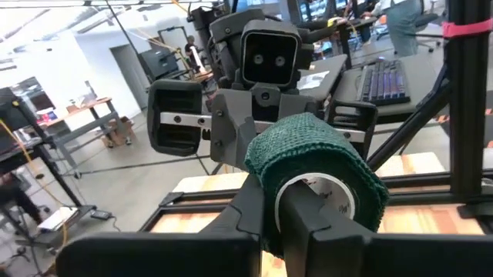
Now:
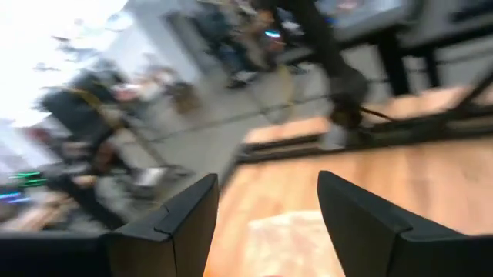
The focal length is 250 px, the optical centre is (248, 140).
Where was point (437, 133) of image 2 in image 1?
hidden
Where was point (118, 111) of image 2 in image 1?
[33, 138]
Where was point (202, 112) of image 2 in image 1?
[135, 150]
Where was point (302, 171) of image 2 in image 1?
hidden
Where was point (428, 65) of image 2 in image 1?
hidden
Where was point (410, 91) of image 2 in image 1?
hidden
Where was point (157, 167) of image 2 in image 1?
[69, 206]
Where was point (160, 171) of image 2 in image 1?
[72, 211]
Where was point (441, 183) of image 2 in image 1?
hidden
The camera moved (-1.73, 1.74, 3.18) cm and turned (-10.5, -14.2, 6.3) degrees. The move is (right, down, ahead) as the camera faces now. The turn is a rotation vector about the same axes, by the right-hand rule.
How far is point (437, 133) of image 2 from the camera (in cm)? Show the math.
Match in image 1: hidden, so can't triangulate
Depth by eye ≈ 46.2 cm
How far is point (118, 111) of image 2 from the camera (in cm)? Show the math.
Match in image 1: (33, 138)
Lens distortion: small
Corrected for the turn = (33, 138) rotated by (10.5, 14.2, -6.3) degrees = (121, 113)
Disparity in x = 121 − 118 = 3 px, too small to triangulate
Depth by eye ≈ 247.5 cm
